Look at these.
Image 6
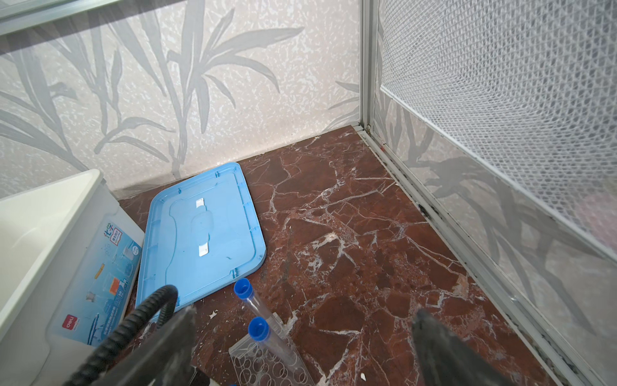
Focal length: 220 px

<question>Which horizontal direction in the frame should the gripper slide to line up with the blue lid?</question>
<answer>left</answer>
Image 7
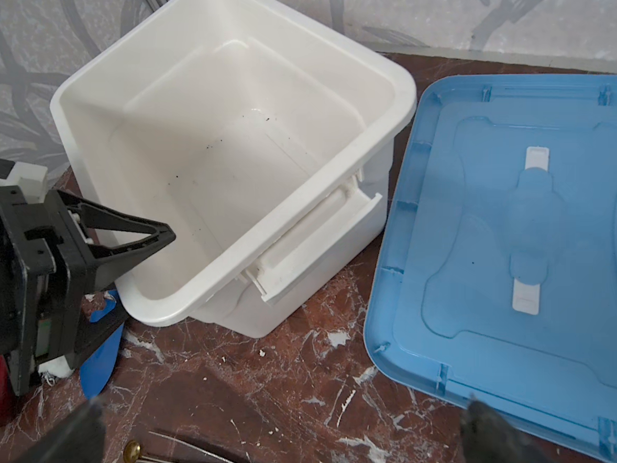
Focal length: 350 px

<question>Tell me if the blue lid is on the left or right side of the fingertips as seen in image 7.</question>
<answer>right</answer>
